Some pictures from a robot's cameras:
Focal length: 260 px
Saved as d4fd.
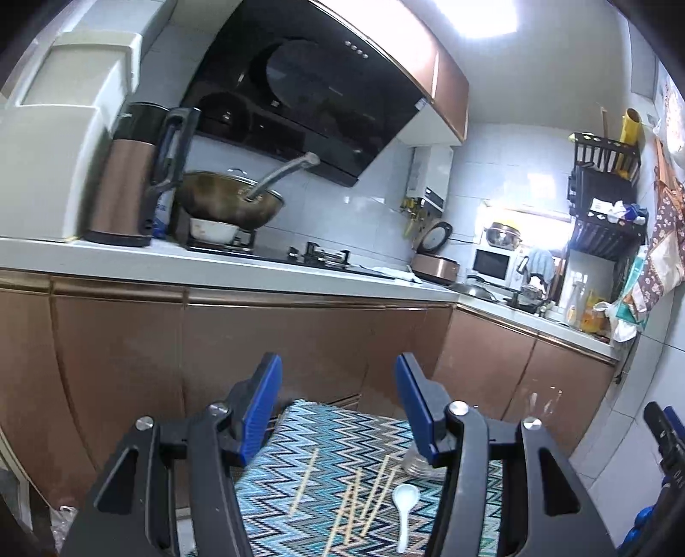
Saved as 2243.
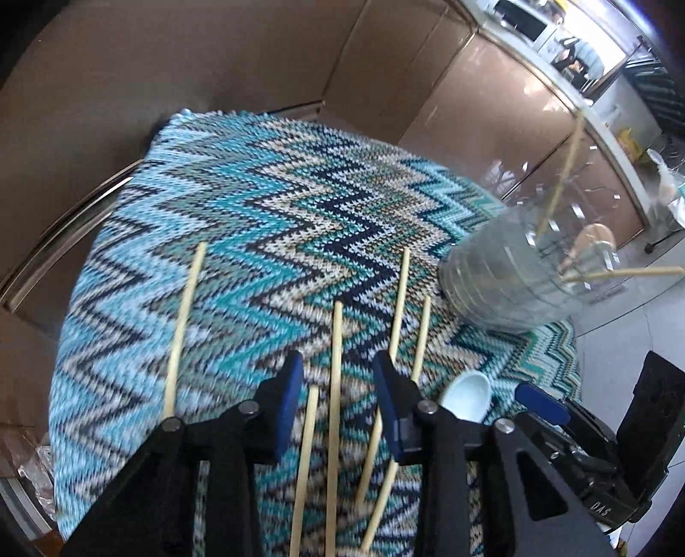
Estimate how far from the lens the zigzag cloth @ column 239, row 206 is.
approximately 179mm
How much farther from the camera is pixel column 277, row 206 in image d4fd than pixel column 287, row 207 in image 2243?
501mm
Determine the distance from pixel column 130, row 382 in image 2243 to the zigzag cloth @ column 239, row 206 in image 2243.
approximately 143mm
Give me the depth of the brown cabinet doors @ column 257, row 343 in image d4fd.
approximately 518mm
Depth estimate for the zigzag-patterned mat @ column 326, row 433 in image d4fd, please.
approximately 536mm
